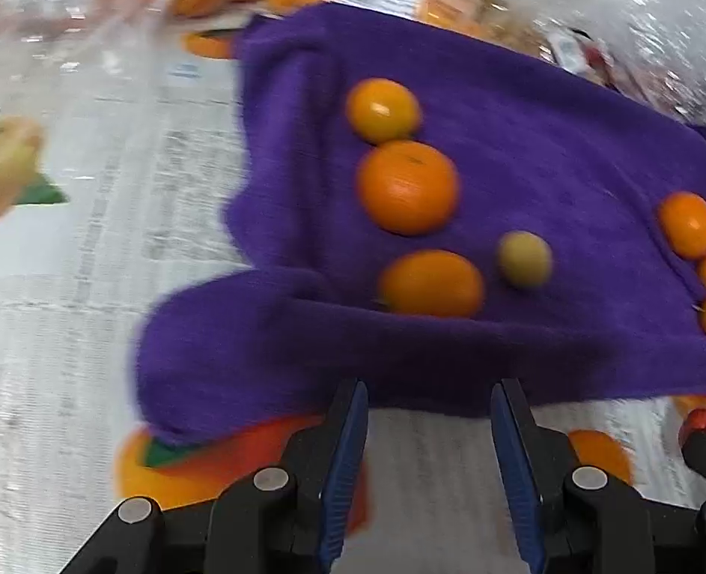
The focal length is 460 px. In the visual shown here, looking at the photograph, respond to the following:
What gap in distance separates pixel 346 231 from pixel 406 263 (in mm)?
40

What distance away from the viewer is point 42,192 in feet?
0.559

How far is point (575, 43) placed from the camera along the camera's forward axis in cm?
30.1

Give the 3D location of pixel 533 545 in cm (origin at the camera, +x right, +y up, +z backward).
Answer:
(3.0, -4.6, -6.7)

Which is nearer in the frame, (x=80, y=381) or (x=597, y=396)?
(x=80, y=381)

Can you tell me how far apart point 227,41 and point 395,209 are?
0.171 m

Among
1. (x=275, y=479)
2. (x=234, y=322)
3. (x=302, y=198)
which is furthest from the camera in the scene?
(x=302, y=198)

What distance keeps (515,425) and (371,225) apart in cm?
12.1

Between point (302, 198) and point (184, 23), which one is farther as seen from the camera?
point (184, 23)

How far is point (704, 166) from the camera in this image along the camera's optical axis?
0.928ft

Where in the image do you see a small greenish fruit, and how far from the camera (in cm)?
[525,258], 18.4 cm

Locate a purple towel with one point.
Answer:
(512, 219)

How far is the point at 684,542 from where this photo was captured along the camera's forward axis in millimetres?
55

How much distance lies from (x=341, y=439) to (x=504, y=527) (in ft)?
0.308

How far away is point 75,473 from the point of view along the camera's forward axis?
122 mm

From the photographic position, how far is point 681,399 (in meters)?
0.191

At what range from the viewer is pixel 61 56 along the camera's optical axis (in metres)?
0.192

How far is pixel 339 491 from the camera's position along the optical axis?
0.082 meters

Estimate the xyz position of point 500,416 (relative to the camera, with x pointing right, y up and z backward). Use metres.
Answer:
(0.033, -0.030, -0.100)
